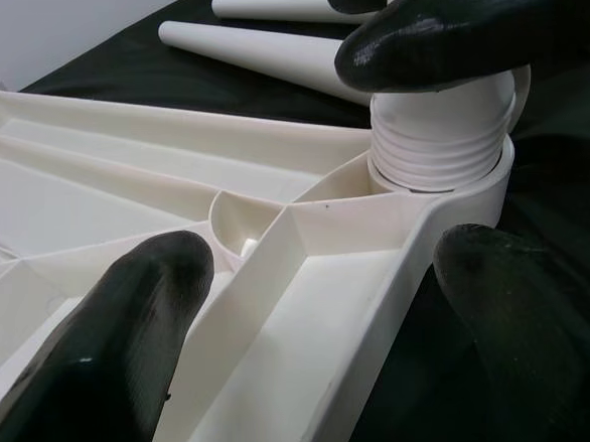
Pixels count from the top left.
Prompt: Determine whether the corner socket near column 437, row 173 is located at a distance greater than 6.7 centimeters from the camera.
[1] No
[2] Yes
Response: 2

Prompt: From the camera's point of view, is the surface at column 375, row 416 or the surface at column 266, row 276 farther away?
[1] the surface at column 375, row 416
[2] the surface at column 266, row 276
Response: 2

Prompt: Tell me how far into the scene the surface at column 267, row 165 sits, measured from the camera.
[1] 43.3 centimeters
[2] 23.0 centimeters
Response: 2

